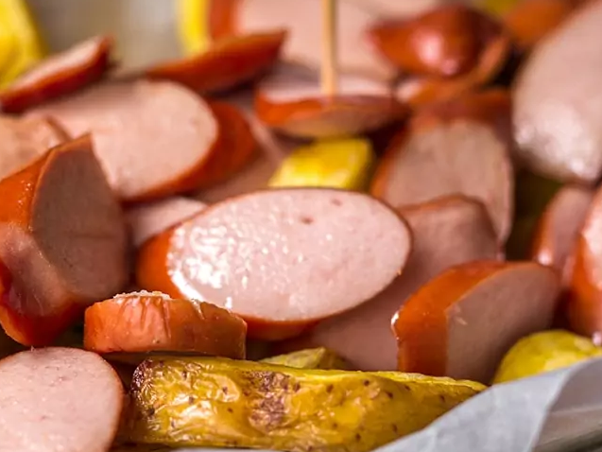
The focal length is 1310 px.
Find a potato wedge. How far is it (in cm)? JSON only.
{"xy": [281, 406], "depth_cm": 20.0}
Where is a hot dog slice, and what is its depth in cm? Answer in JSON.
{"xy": [280, 256], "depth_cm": 23.3}
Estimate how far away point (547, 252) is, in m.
0.26
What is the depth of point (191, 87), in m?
0.28
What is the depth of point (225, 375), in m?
0.20
